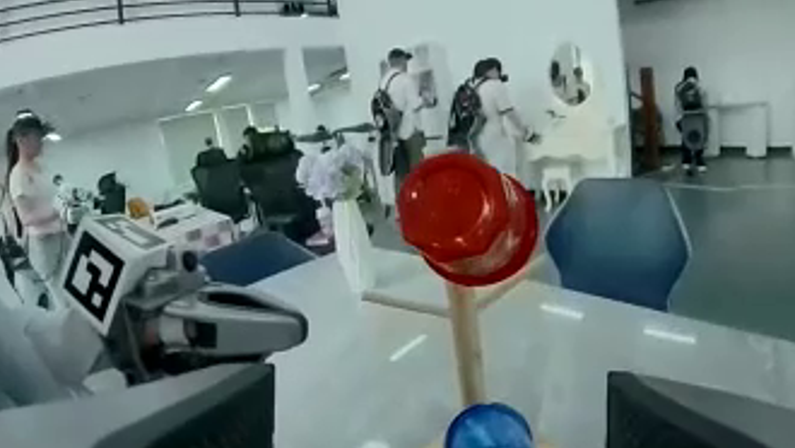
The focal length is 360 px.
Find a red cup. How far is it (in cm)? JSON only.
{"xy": [473, 222], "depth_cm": 14.5}
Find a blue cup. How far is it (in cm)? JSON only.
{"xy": [490, 444], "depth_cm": 22.1}
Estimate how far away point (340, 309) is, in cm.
73.3
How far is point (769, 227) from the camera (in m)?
2.21
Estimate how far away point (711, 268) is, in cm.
194.5
